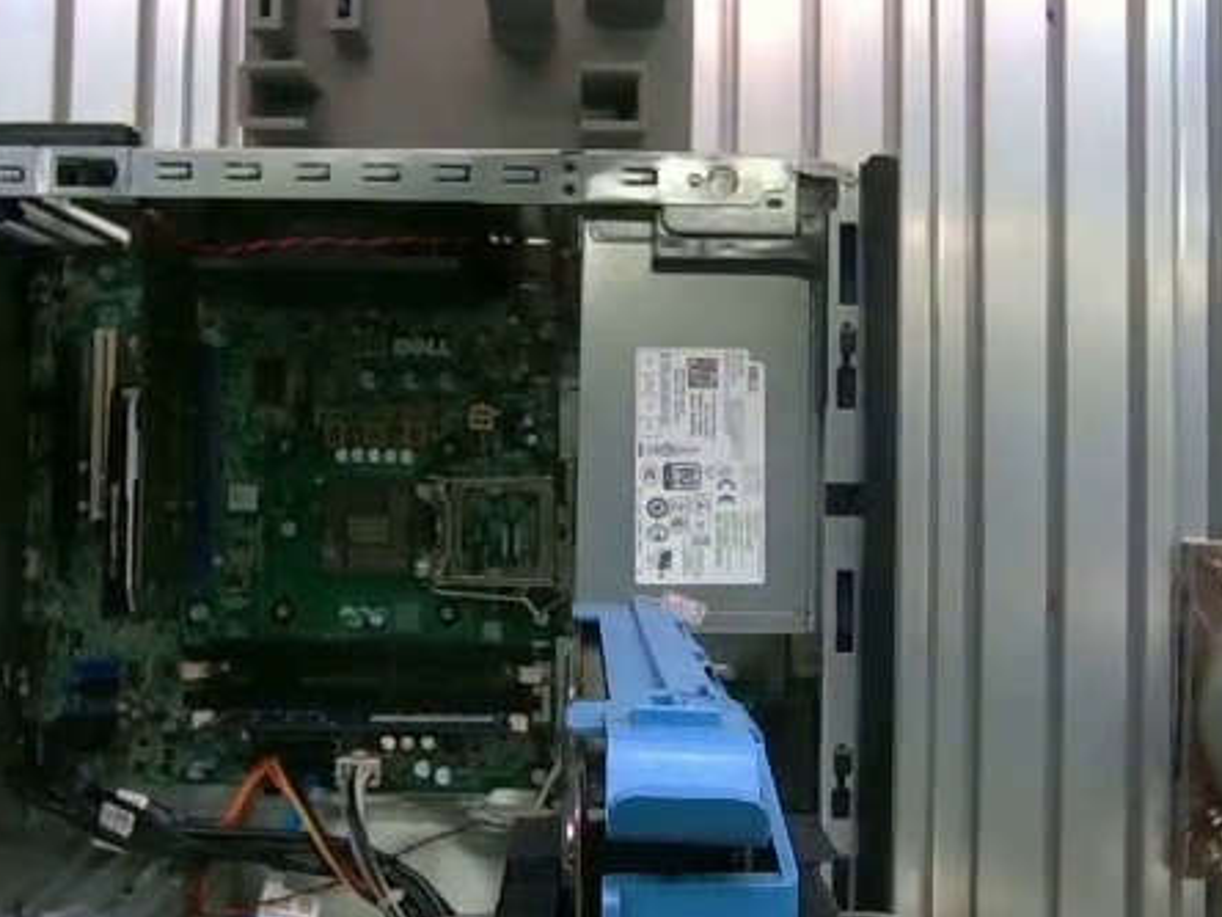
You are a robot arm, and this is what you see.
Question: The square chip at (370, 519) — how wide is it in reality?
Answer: 4.0 cm

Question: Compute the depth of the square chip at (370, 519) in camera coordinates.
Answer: 49.7 cm

